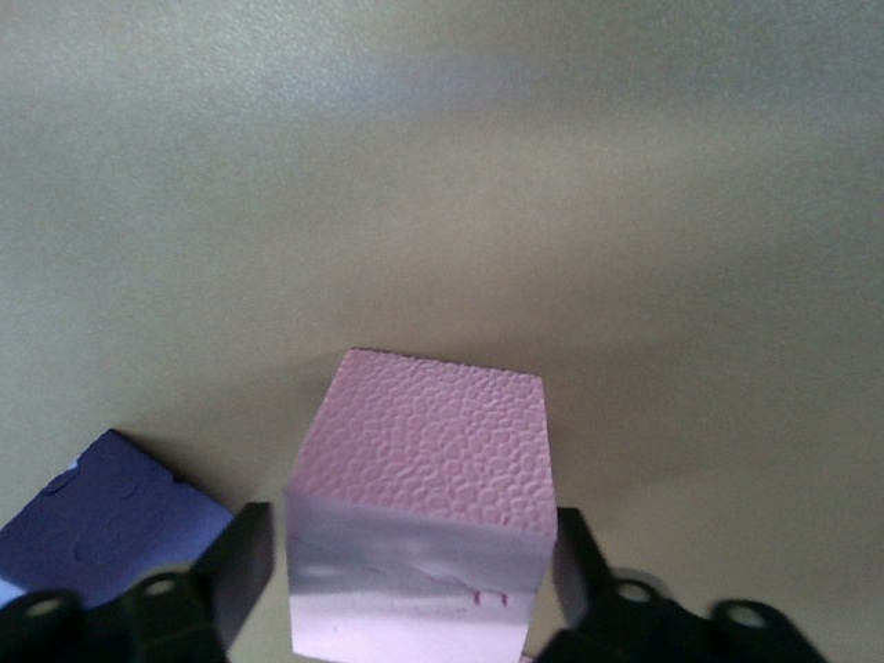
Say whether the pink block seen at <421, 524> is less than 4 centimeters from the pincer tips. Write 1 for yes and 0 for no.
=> 0
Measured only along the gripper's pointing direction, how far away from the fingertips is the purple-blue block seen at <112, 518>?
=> ~1.4 centimeters.
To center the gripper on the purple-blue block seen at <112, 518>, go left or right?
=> Left.
